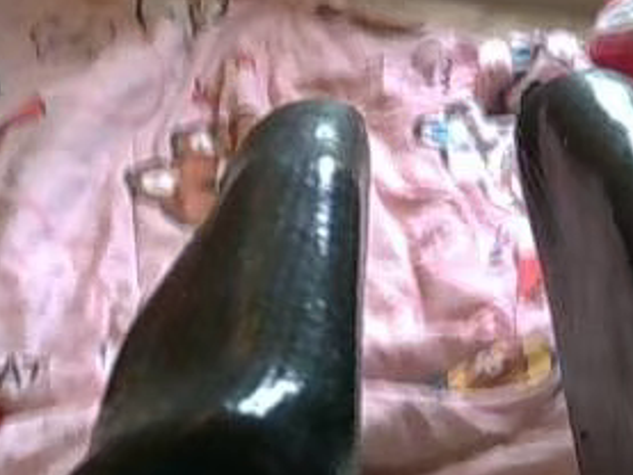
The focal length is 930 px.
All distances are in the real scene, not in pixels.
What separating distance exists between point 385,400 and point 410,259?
0.781ft

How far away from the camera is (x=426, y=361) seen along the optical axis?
2.148ft

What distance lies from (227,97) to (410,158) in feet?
0.797

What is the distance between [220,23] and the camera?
48.71 inches

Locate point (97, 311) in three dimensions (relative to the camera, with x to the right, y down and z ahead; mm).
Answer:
(-175, 59, 746)

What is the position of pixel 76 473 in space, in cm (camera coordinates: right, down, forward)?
(-1.7, 1.7, 6.9)

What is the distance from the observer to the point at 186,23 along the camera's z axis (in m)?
1.215

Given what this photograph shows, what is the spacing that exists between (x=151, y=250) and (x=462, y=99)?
1.350ft

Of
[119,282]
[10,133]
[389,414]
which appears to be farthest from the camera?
[10,133]

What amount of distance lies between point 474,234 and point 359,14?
0.552 metres

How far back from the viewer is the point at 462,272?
2.541ft

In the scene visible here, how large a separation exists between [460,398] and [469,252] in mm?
219

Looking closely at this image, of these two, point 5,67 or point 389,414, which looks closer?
point 389,414

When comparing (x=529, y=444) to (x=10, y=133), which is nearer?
(x=529, y=444)

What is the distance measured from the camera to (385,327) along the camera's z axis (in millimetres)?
715

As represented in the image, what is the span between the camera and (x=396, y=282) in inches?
30.58

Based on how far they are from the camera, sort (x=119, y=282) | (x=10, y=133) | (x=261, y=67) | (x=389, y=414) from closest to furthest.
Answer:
(x=389, y=414) < (x=119, y=282) < (x=10, y=133) < (x=261, y=67)

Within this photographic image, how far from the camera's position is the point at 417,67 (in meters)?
1.122

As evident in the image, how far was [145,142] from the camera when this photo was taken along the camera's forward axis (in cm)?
98.6

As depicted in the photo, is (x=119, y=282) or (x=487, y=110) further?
(x=487, y=110)

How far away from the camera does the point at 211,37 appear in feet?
3.941

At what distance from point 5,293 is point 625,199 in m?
0.722

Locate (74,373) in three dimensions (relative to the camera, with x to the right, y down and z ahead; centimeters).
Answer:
(-16.1, 9.0, 62.5)
